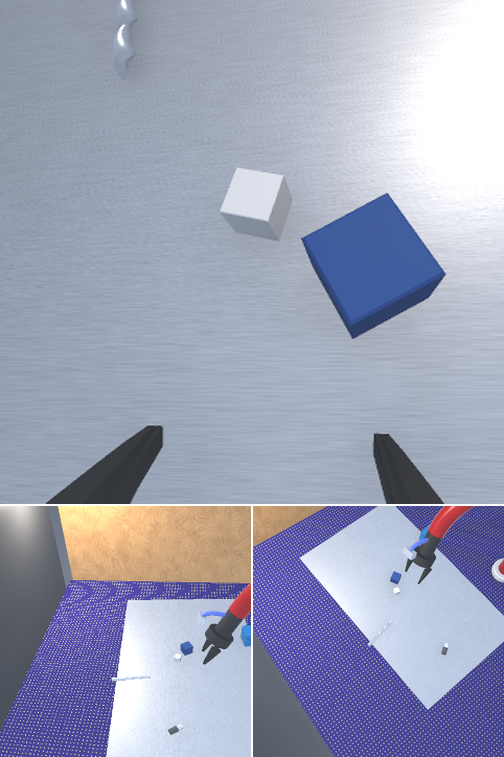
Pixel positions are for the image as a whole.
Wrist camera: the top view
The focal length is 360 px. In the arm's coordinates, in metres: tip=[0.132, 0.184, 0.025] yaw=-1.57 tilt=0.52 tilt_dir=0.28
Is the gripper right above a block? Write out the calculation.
Block: at (257, 203)
Spot straight below the gripper: (273, 435)
Offset right in the image ≈ -0.006 m
Offset up in the image ≈ 0.075 m
Image right, in the arm's axes = (cos(yaw), sin(yaw)) = (cos(-1.57), sin(-1.57)) = (0.001, -1.000)
Image up, in the arm's axes = (-sin(yaw), cos(yaw)) = (1.000, 0.001)
Move = offset right × image right + offset up × image up = -0.006 × (0.001, -1.000) + 0.075 × (1.000, 0.001) = (0.075, 0.006) m
New position = tip + move = (0.132, 0.184) + (0.075, 0.006) = (0.207, 0.190) m
Length of the move = √(0.075² + 0.006²) = 0.075 m
Lined up (within 0.02 m)? 0.075 ≥ 0.02, so no
